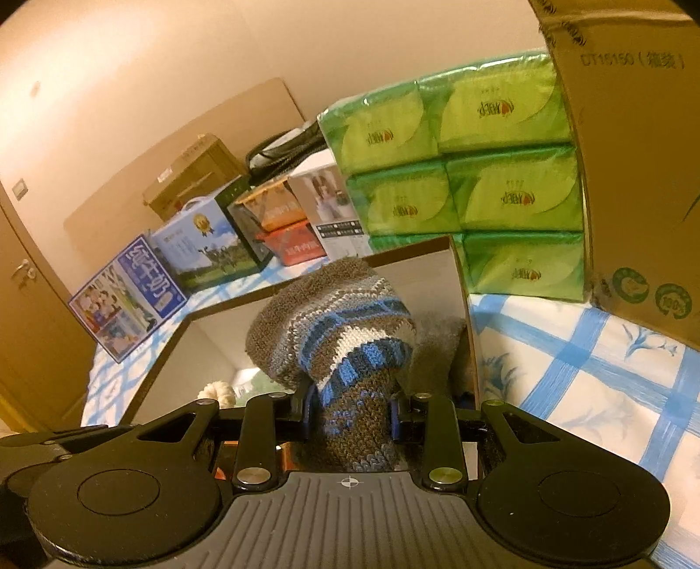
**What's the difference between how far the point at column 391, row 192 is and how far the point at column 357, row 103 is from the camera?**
5 centimeters

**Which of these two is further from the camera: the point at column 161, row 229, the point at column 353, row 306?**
the point at column 161, row 229

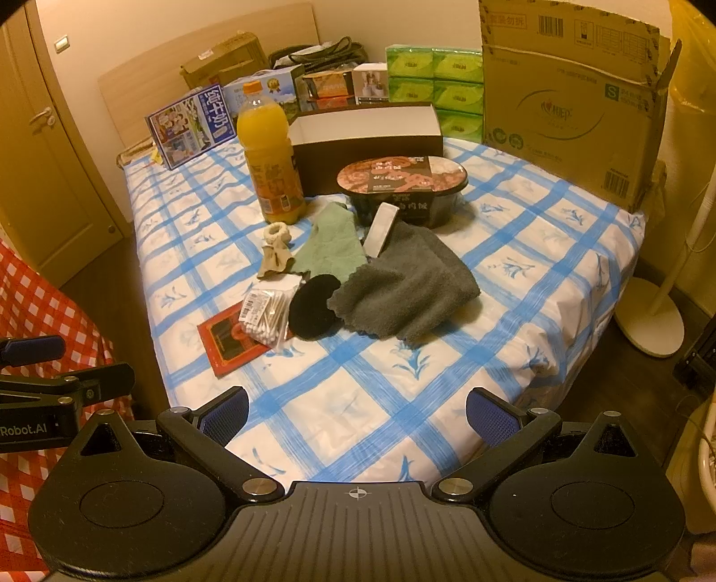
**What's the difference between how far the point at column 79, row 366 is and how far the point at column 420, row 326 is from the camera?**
25 centimeters

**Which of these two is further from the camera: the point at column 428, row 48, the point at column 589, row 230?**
the point at column 428, row 48

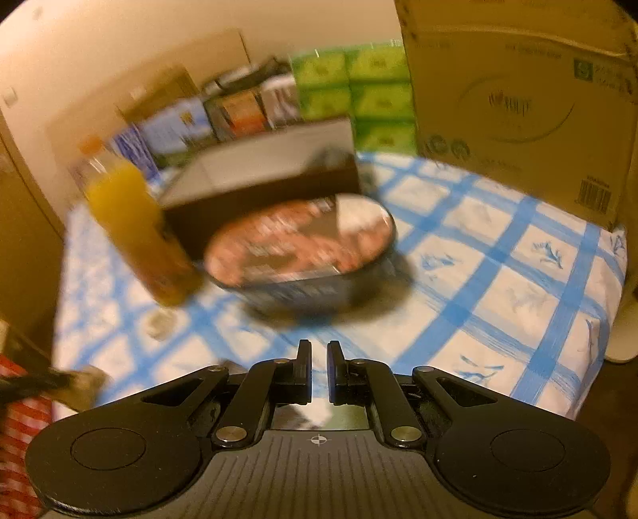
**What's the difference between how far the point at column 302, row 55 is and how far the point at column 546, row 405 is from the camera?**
32 centimeters

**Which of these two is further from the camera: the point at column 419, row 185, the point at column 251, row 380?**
the point at column 419, row 185

